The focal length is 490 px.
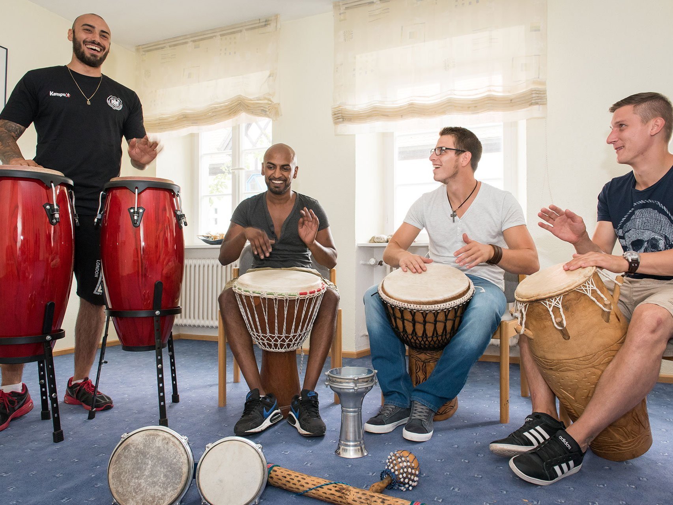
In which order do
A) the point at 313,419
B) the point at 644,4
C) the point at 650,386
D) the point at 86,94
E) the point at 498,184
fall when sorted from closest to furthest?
the point at 650,386 < the point at 313,419 < the point at 86,94 < the point at 644,4 < the point at 498,184

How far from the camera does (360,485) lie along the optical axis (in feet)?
5.04

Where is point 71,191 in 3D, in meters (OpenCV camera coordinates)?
(-1.13, -0.26, 2.12)

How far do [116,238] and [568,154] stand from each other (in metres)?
2.78

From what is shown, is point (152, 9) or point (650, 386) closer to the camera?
point (650, 386)

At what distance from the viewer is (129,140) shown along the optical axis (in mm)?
2566

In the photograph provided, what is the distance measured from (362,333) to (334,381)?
2161 mm

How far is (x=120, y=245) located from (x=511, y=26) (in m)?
2.87

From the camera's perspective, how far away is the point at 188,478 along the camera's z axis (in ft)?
4.45

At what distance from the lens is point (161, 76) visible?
4.65m

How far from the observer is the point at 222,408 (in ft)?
7.89

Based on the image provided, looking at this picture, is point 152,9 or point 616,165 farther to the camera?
point 152,9

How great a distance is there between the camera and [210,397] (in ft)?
8.57

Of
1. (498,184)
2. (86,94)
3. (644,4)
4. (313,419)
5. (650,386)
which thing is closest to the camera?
(650,386)

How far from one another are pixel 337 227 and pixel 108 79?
1.90m

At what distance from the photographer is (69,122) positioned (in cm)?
244

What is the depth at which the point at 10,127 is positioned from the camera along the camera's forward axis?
2.35 metres

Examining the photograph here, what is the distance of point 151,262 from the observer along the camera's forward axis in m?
2.04

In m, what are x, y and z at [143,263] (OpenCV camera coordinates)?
(-0.79, 0.05, 2.02)

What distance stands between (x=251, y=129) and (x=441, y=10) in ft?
6.54

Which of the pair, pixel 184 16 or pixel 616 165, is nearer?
pixel 616 165

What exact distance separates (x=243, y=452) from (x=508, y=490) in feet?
2.66

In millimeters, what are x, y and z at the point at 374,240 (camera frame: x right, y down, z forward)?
(295, -89, 3793)
